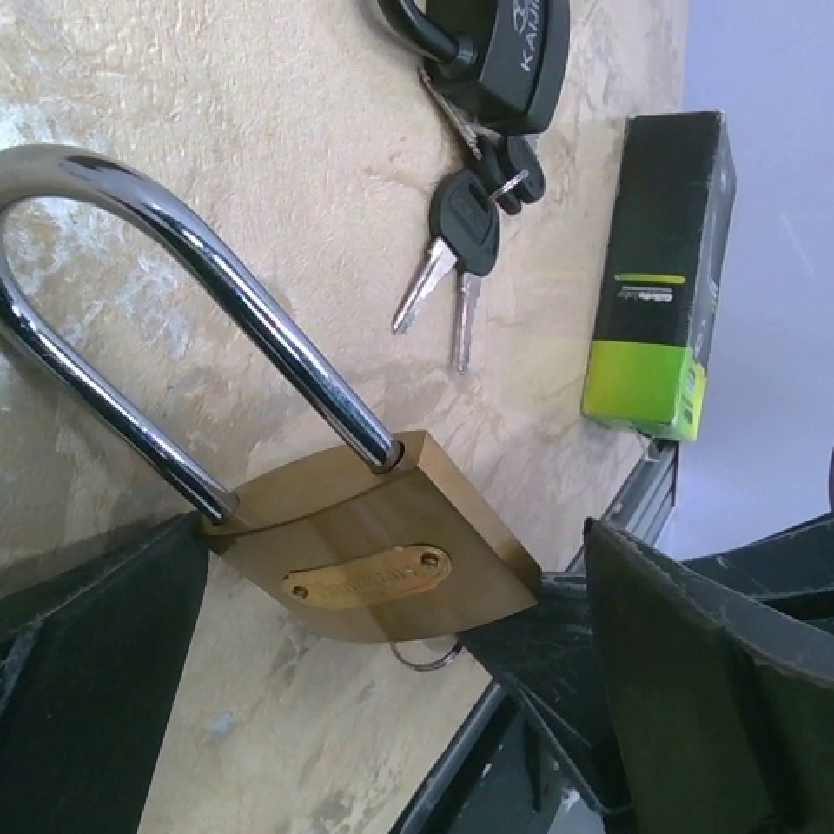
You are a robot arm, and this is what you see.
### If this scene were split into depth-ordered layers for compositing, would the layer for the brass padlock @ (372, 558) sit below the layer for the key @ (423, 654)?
No.

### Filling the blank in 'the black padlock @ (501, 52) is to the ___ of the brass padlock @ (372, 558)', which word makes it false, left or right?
Left.

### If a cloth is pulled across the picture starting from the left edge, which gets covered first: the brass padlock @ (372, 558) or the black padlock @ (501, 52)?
The brass padlock.

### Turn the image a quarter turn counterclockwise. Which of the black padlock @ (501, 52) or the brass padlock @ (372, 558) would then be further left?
The black padlock.

